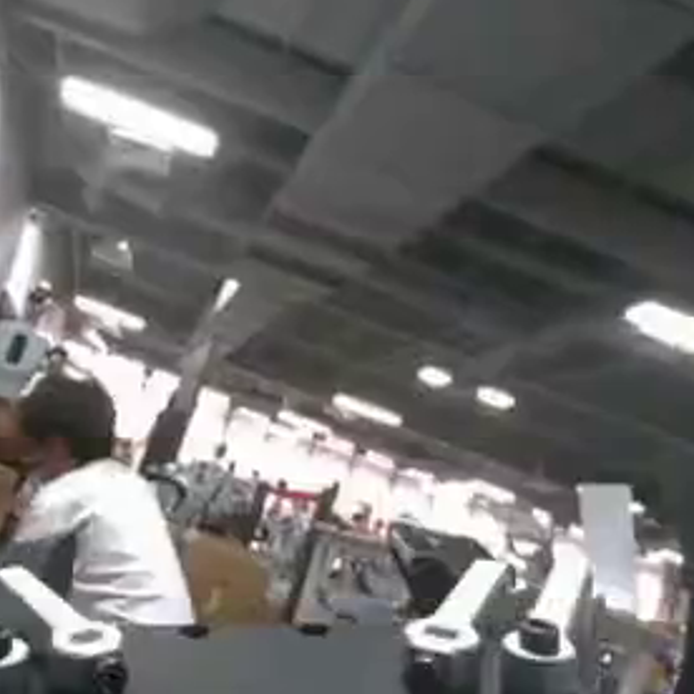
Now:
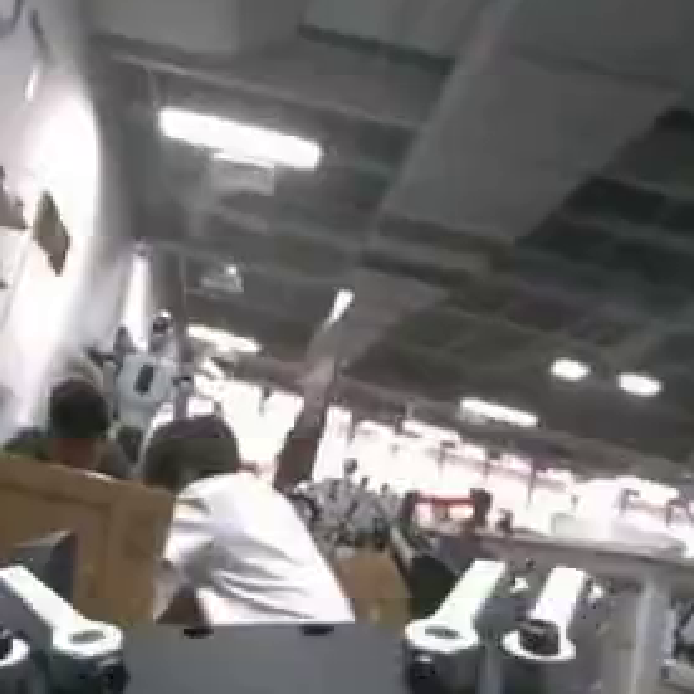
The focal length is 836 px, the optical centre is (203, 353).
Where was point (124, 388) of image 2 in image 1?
out of view
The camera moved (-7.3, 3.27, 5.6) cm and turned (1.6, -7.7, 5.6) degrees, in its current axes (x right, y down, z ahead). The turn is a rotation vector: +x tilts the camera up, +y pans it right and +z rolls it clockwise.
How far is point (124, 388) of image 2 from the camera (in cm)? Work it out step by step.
Same point in image 1: out of view, so can't triangulate
Estimated depth ≈ 551.6 cm
